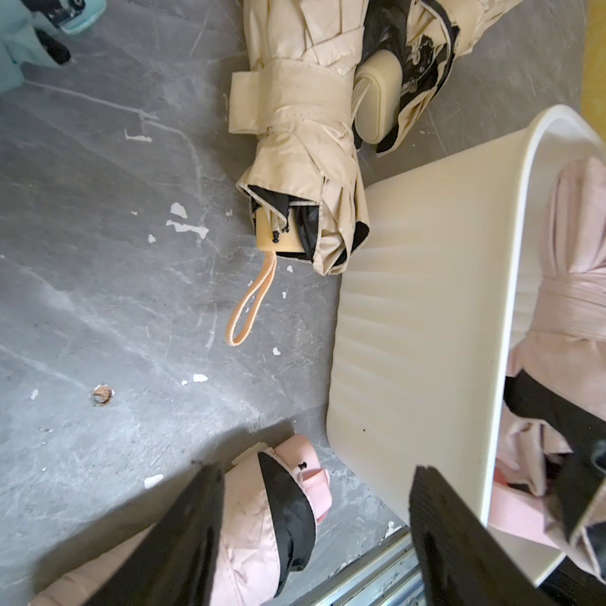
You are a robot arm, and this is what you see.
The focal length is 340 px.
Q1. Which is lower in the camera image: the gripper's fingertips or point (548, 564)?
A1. Point (548, 564)

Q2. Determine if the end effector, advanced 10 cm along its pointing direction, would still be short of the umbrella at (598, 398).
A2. No

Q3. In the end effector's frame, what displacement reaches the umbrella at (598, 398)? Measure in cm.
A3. Right by 13.3 cm, down by 2.4 cm and forward by 5.7 cm

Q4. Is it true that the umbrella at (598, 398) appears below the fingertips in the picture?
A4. No

